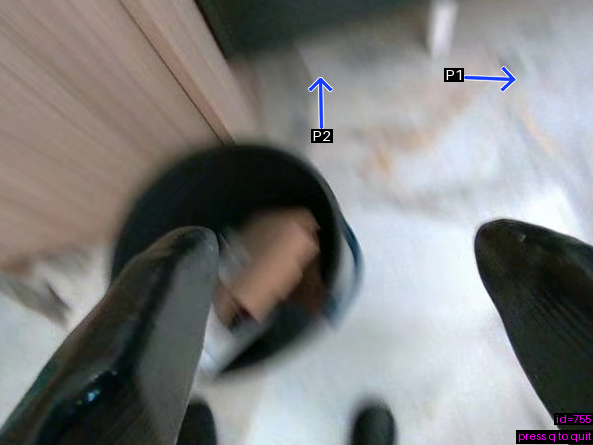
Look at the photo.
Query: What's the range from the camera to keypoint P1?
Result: 0.773m
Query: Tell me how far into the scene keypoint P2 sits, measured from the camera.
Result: 0.844m
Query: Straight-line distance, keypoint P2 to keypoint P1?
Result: 0.381m
